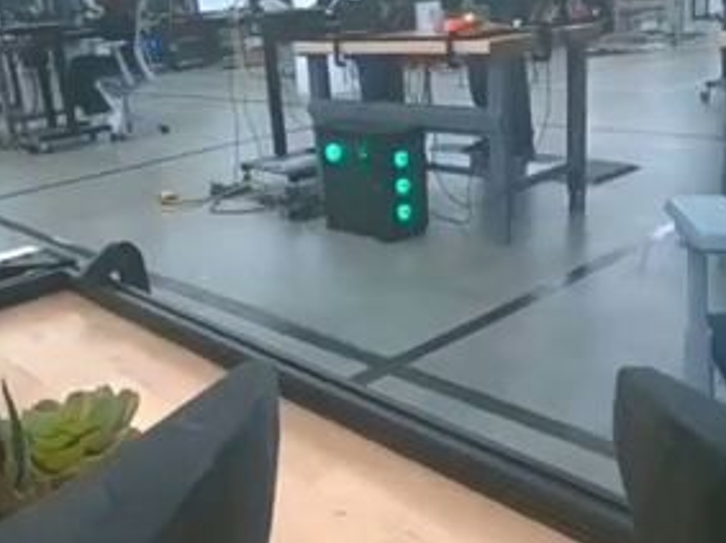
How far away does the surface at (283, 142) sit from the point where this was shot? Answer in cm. About 444.0 cm.
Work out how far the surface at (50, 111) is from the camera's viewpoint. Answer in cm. About 474.1 cm.
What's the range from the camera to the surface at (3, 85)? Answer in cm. About 464.9 cm.
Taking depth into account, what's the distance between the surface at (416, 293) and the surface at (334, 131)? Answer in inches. About 40.2 in.
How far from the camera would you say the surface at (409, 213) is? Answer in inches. About 140.3 in.
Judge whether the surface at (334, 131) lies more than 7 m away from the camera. No.
